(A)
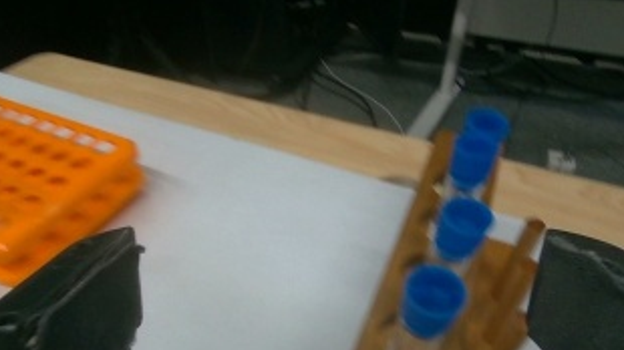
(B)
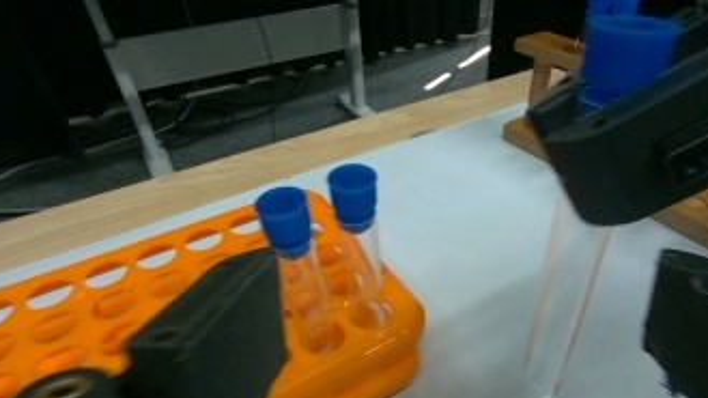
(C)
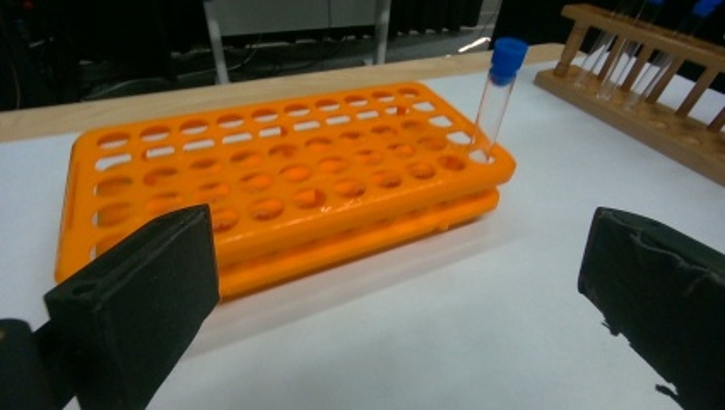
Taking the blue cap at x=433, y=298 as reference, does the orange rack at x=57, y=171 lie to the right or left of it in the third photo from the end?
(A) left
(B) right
A
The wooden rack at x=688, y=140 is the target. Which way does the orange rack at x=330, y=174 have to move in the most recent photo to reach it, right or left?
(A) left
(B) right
B
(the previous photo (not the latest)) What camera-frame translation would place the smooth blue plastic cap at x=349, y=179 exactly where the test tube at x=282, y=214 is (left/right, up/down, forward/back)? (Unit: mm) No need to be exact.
Left: 18 millimetres, down: 13 millimetres, back: 14 millimetres
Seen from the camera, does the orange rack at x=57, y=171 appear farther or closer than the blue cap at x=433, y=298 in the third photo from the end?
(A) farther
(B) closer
A
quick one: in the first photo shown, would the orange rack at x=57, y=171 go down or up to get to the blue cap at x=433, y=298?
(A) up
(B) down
B
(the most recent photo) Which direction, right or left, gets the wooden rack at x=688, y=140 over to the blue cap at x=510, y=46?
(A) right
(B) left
B
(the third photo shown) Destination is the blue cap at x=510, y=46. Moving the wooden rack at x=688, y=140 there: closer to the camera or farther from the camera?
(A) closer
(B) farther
A
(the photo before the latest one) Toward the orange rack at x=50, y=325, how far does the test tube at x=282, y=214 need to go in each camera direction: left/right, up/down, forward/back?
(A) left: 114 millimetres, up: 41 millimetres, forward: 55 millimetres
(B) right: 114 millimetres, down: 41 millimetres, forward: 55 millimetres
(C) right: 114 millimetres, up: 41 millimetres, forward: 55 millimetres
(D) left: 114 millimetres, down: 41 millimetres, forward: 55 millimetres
D
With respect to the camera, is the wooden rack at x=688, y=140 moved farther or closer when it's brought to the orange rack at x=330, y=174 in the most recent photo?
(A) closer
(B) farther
A
